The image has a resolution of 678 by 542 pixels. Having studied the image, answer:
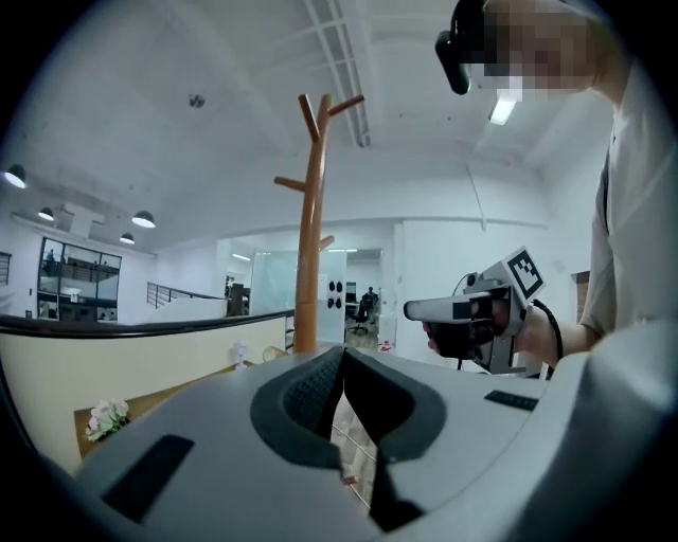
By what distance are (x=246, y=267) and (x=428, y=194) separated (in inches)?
178.80

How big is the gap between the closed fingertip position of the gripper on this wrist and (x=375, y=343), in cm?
400.5

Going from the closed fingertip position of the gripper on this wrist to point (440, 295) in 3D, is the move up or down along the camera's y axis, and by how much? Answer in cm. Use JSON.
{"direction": "down", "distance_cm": 24.7}

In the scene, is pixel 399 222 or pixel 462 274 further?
pixel 399 222

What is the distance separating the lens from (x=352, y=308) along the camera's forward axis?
503.3cm

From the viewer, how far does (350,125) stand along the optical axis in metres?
1.697

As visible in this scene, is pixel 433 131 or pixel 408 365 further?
pixel 433 131

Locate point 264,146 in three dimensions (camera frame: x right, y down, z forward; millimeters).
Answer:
(-1294, -2087, 2177)

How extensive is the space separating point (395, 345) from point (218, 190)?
4.458 meters

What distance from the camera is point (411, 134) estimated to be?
1743mm

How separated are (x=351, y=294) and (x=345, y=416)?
3900 millimetres

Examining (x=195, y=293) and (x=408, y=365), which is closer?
(x=408, y=365)

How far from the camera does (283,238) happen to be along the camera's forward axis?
391.0 cm

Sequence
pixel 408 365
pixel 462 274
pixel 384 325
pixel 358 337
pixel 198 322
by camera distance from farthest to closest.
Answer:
pixel 358 337 > pixel 384 325 > pixel 462 274 > pixel 198 322 > pixel 408 365

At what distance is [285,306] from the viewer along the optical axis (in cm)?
411.8

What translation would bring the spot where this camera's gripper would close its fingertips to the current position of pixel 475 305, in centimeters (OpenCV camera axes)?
(16.3, -0.7, 5.6)

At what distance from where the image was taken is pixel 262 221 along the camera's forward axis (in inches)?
90.86

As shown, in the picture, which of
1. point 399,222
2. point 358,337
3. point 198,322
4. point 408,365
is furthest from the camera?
point 358,337

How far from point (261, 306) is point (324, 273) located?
2.045 metres

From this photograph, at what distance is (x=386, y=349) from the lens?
189.9cm

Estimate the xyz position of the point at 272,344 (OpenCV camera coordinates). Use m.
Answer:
(-0.563, 0.630, 1.202)

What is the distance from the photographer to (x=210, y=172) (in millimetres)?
2459

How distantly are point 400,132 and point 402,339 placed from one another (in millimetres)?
2727

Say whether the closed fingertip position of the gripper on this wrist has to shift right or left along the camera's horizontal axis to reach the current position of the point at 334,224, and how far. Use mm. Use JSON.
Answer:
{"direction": "left", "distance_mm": 94}

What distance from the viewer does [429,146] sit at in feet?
5.935

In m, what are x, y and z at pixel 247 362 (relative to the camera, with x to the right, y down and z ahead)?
(-0.615, 0.619, 0.882)

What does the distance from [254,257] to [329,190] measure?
3085 mm
